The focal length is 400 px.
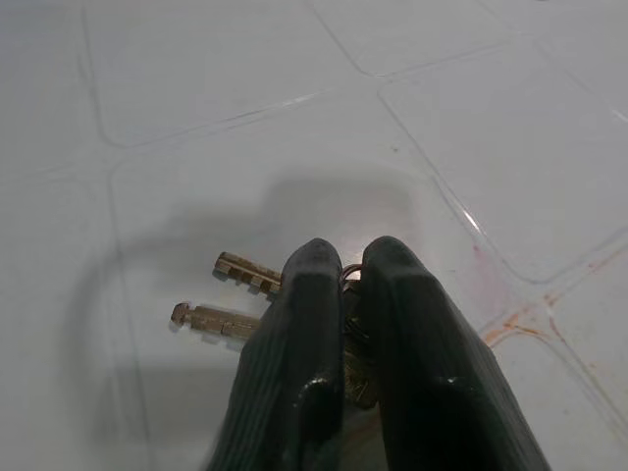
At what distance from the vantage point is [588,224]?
14.0cm

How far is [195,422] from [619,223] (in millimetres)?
153

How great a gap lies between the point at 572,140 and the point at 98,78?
0.200 m

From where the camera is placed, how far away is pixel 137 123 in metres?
0.149

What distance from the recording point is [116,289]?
112 millimetres

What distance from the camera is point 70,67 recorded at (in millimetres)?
165

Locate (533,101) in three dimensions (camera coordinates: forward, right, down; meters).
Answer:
(0.182, 0.101, -0.059)

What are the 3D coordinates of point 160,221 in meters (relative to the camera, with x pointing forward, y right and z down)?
(0.125, -0.048, -0.003)

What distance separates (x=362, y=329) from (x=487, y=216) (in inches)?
2.66

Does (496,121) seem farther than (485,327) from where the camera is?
Yes

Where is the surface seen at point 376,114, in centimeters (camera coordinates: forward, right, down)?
(16.5, 2.6, -4.8)

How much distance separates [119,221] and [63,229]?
0.054ft

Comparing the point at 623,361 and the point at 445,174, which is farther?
the point at 445,174

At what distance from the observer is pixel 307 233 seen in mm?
127

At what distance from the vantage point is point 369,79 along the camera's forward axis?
0.585 feet

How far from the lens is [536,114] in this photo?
6.93 inches

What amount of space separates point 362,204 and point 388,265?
5.5 cm

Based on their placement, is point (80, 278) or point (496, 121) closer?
point (80, 278)

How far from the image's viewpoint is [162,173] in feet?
0.448

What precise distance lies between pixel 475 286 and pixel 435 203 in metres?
0.032

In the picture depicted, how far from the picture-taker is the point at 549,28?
22.0 cm
